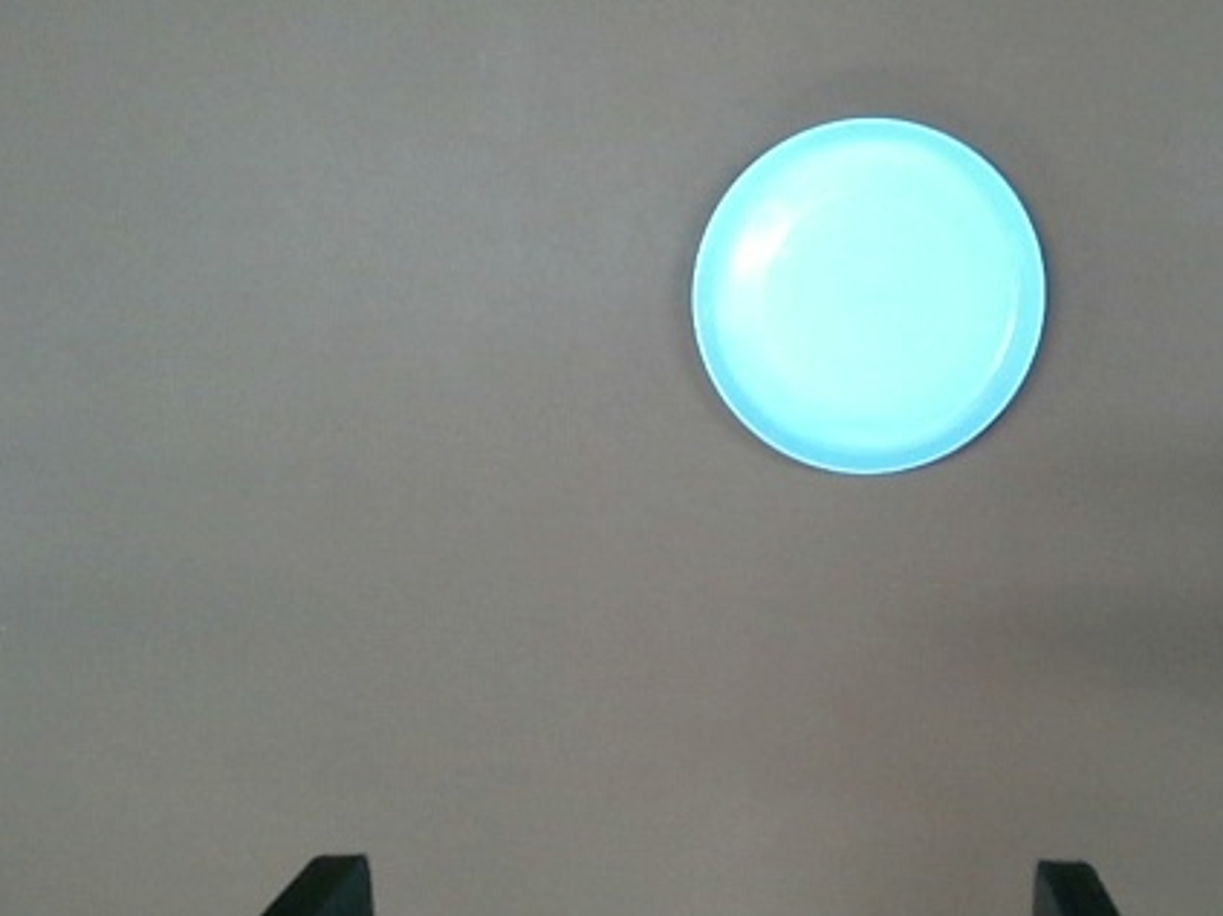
The width of the blue plate at (868, 278) is 18.3 cm.
